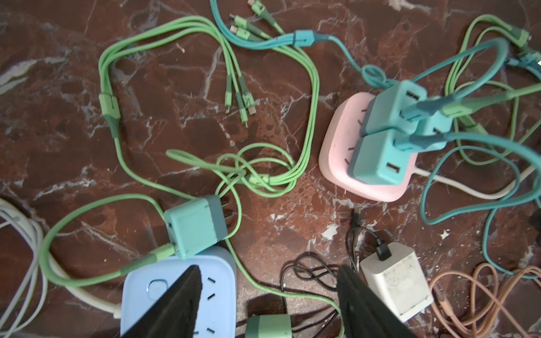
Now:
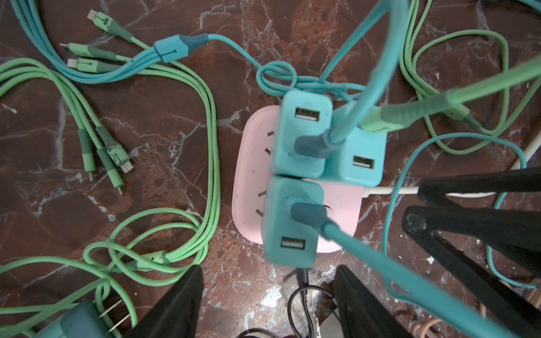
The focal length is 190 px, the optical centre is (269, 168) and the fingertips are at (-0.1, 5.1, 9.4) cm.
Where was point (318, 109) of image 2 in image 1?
[419, 94]
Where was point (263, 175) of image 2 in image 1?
[354, 136]
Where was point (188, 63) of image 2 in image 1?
[306, 51]
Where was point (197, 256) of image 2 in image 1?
[289, 185]
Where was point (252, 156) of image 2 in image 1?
[349, 122]
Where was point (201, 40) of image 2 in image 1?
[323, 38]
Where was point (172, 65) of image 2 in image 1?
[296, 49]
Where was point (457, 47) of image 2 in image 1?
[484, 91]
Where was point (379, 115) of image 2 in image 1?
[460, 102]
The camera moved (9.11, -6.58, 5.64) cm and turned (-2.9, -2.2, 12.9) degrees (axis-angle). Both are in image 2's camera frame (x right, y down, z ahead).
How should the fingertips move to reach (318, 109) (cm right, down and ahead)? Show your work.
Match in image 1: (419, 94)
Lens distortion: small
Without the rotation = (419, 94) rotated by (2.9, 2.2, -12.9) degrees = (412, 46)
Disparity in x = 412 - 318 = 94 px
Pixels from centre = 412 - 269 = 143 px
Depth = (focal length * move right - pixels from centre * move ahead) / disparity = (190 * 9.11 - 143 * 5.64) / 94 = (1730.9 - 806.52) / 94 = 924.38 / 94 = 9.8 cm
Right of the camera ≈ 2.6 cm
Down from the camera ≈ -2.8 cm
From the fingertips = (right, down, depth) - fingertips = (2.6, -2.8, 9.8) - (-0.1, 5.1, 9.4) = (2.7, -7.9, 0.4) cm
Would closing now pinch that exact spot? no
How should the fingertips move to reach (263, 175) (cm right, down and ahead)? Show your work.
Match in image 1: (354, 136)
Lens distortion: small
Without the rotation = (354, 136) rotated by (2.9, 2.2, -12.9) degrees = (353, 106)
Disparity in x = 353 - 263 = 90 px
Pixels from centre = 353 - 269 = 84 px
Depth = (focal length * move right - pixels from centre * move ahead) / disparity = (190 * 9.11 - 84 * 5.64) / 90 = (1730.9 - 473.76) / 90 = 1257.14 / 90 = 14.0 cm
Right of the camera = (x - centre x) * depth / focal length = (263 - 269) * 14.0 / 190 = -0.4 cm
Down from the camera = (y - centre y) * depth / focal length = (175 - 168) * 14.0 / 190 = 0.5 cm
From the fingertips = (right, down, depth) - fingertips = (-0.4, 0.5, 14.0) - (-0.1, 5.1, 9.4) = (-0.3, -4.6, 4.6) cm
Would closing now pinch that exact spot? no
